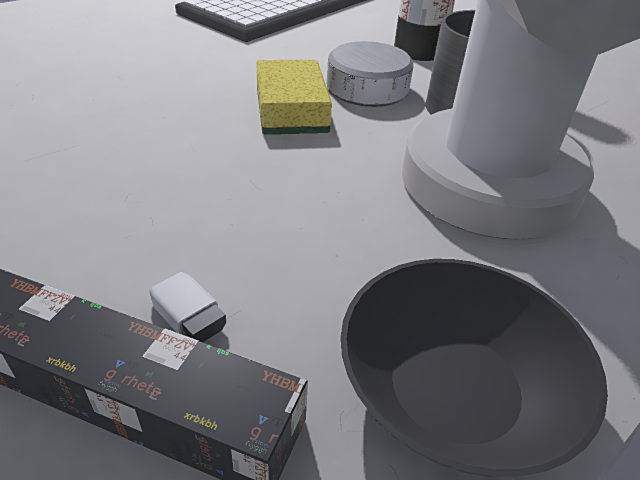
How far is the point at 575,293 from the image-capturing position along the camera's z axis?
337 mm

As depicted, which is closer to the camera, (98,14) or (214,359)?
(214,359)

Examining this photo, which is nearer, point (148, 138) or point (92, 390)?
point (92, 390)

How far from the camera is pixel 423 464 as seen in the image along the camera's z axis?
0.812 ft

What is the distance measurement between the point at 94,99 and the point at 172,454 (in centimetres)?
37.7

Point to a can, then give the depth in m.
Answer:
(369, 73), 0.493 m

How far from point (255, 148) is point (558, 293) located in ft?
0.854

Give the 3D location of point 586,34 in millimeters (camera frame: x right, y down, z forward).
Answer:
(145, -112, 288)

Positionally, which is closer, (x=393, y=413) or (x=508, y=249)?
(x=393, y=413)

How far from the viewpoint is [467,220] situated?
1.210ft

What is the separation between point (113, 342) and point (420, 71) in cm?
46.0

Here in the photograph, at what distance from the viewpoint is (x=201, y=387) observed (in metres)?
0.232

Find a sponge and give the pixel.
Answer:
(292, 97)

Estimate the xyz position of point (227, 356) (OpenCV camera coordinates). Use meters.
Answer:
(-0.043, 0.054, 0.245)

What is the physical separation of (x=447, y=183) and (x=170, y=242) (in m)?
0.193

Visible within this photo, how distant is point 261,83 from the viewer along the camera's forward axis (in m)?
0.475

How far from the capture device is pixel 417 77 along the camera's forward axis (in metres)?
0.573

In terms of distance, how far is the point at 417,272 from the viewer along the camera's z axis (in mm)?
301

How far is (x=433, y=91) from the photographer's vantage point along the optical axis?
497mm
